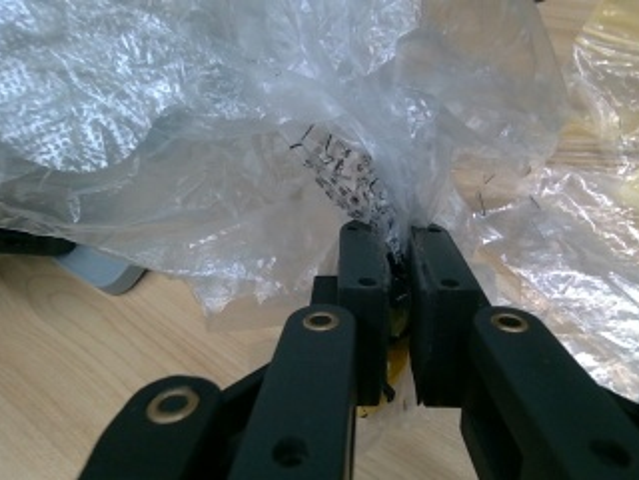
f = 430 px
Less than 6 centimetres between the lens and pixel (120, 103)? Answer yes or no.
No
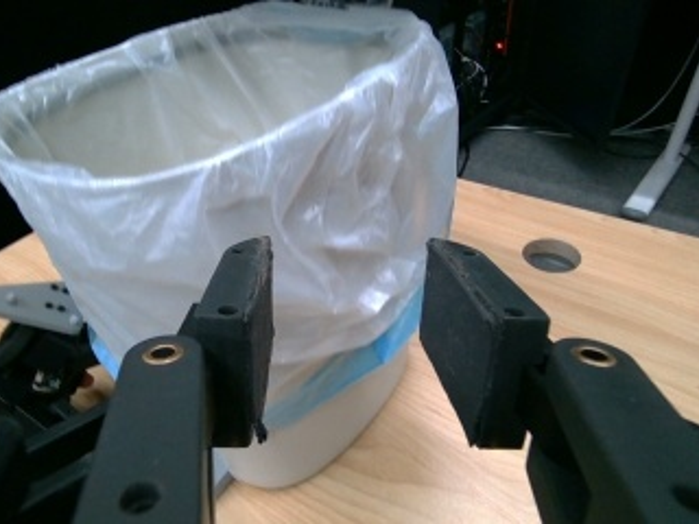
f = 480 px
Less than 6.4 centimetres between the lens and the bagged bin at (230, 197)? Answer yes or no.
No
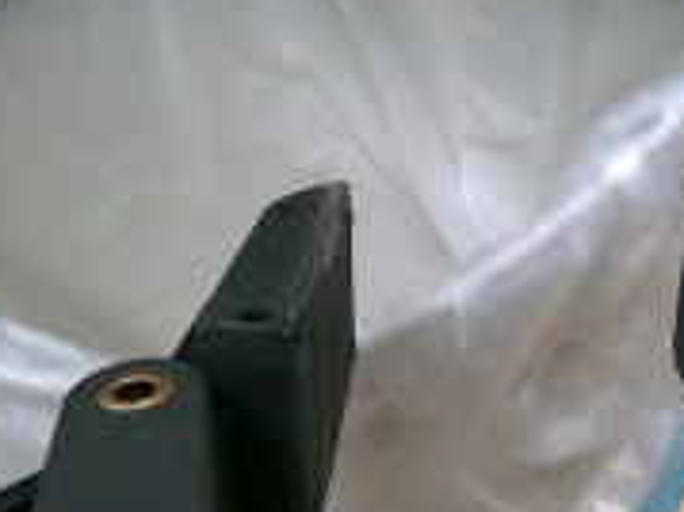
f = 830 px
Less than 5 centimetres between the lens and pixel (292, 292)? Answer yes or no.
No
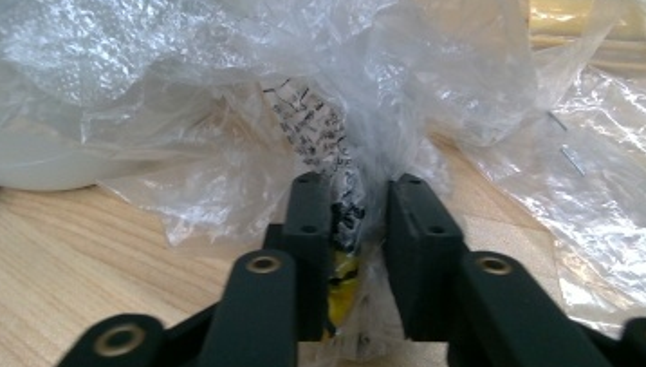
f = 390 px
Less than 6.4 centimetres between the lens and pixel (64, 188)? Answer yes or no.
No
